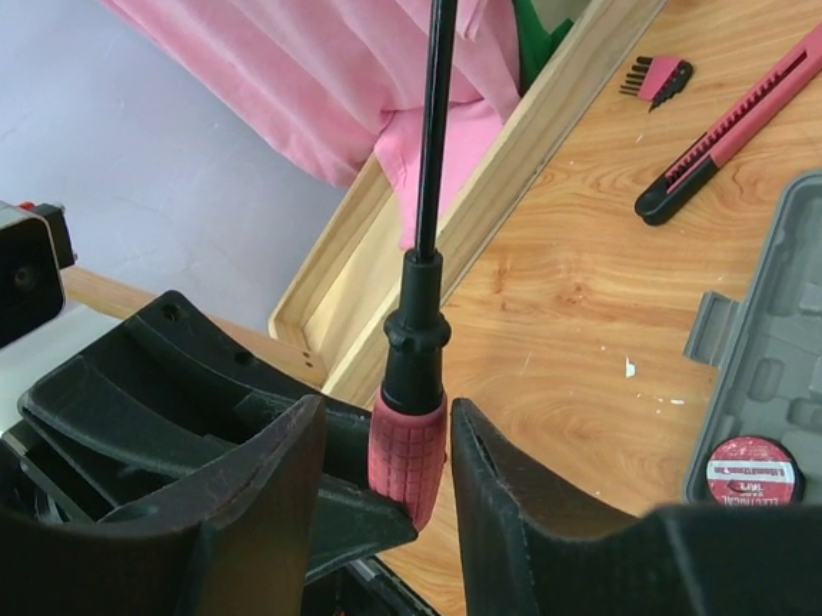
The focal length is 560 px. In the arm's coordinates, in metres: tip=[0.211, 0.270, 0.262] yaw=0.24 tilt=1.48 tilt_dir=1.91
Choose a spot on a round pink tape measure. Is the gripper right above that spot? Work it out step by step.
Round pink tape measure: at (752, 470)
Where the gripper would land: (762, 545)
Gap right in the image ~ 0.014 m
Gap up in the image ~ 0.031 m
Image right, in the arm's axes = (cos(yaw), sin(yaw)) = (cos(0.24), sin(0.24)) = (0.971, 0.238)
Image up, in the arm's axes = (-sin(yaw), cos(yaw)) = (-0.238, 0.971)
Move = gap right * image right + gap up * image up = 0.014 * (0.971, 0.238) + 0.031 * (-0.238, 0.971) = (0.006, 0.033) m
New position = tip + move = (0.211, 0.270) + (0.006, 0.033) = (0.217, 0.303) m
Length of the move = sqrt(0.006**2 + 0.033**2) = 0.034 m
Lined up (within 0.02 m)? 0.034 >= 0.02, so no
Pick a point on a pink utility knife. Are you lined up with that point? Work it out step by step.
Pink utility knife: at (768, 96)
Where the gripper would land: (762, 545)
Gap right in the image ~ 0.096 m
Gap up in the image ~ 0.256 m
Image right, in the arm's axes = (cos(yaw), sin(yaw)) = (cos(0.24), sin(0.24)) = (0.971, 0.238)
Image up, in the arm's axes = (-sin(yaw), cos(yaw)) = (-0.238, 0.971)
Move = gap right * image right + gap up * image up = 0.096 * (0.971, 0.238) + 0.256 * (-0.238, 0.971) = (0.032, 0.271) m
New position = tip + move = (0.211, 0.270) + (0.032, 0.271) = (0.243, 0.541) m
Length of the move = sqrt(0.032**2 + 0.271**2) = 0.273 m
Lined up (within 0.02 m)? 0.273 >= 0.02, so no
